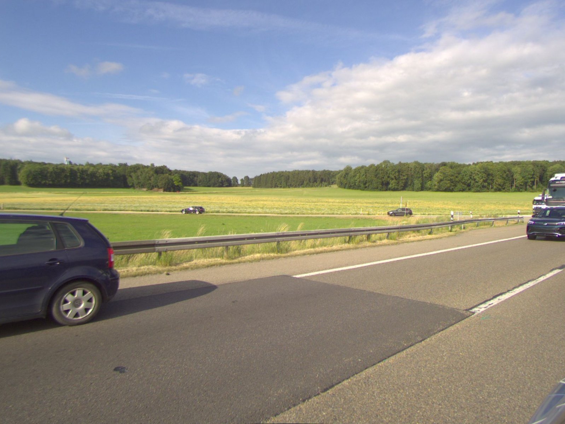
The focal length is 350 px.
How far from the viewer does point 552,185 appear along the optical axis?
887 inches

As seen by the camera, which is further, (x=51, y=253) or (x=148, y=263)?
(x=148, y=263)

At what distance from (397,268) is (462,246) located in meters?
6.97

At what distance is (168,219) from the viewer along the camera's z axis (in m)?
56.6

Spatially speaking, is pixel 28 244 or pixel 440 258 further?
pixel 440 258

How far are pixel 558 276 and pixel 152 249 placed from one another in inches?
370

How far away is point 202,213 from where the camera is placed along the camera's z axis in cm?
6935

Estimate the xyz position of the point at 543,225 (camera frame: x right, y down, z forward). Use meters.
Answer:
(12.72, 0.63, 16.80)

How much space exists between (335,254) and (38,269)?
8.66 meters

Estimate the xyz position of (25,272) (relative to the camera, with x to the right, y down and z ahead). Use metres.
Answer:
(-3.04, 0.68, 4.22)

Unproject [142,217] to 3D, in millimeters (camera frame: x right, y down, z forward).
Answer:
(-24747, 917, 62702)

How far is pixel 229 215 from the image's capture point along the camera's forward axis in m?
65.2

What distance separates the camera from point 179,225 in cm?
4406

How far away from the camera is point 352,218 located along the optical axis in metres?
60.2

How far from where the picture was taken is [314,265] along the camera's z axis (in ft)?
30.7

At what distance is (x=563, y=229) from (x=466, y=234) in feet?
15.4

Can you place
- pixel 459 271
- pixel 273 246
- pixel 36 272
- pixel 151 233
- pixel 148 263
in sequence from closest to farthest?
pixel 36 272 < pixel 459 271 < pixel 148 263 < pixel 273 246 < pixel 151 233

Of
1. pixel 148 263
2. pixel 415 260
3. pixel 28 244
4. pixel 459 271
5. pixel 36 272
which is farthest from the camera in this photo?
pixel 415 260

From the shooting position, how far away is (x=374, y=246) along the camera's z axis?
14238mm

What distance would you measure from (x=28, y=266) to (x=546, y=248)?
629 inches

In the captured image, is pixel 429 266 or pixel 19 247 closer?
pixel 19 247

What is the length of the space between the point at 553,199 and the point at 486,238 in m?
8.91

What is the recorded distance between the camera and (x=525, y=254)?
37.2 feet
